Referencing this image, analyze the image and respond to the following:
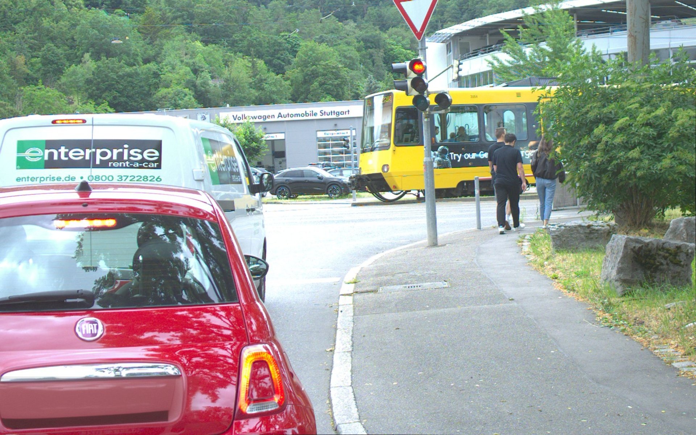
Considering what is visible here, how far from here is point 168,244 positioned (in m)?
5.11

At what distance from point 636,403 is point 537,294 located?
5.13 metres

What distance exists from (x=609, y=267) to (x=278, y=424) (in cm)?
1006

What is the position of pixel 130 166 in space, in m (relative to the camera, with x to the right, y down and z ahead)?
(-1.59, -0.34, 9.16)

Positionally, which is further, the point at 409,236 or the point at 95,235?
the point at 409,236

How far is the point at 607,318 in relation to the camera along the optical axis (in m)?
10.5

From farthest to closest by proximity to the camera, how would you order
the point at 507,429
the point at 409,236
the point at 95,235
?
the point at 409,236 → the point at 507,429 → the point at 95,235

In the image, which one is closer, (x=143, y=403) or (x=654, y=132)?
(x=143, y=403)

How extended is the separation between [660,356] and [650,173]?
881cm

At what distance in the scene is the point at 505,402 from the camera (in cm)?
763

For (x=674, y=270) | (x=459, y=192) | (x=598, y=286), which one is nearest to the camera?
(x=674, y=270)

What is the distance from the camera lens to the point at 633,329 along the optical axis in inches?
387

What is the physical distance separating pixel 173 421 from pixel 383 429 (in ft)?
10.3

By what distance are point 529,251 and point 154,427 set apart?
13.6 meters

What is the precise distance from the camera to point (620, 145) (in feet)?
58.3

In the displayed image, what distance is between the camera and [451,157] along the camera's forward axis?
37.0m

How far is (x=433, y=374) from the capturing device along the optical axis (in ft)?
28.7

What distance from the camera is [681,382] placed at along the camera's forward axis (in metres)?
8.10

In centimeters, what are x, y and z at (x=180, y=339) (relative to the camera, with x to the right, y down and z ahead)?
(-56, 43, 424)

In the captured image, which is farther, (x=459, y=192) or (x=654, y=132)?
(x=459, y=192)

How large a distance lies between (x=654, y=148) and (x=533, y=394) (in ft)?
34.1

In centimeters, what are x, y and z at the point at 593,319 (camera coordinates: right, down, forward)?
(212, 91, 1065)

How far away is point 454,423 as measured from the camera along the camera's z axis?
23.4 ft
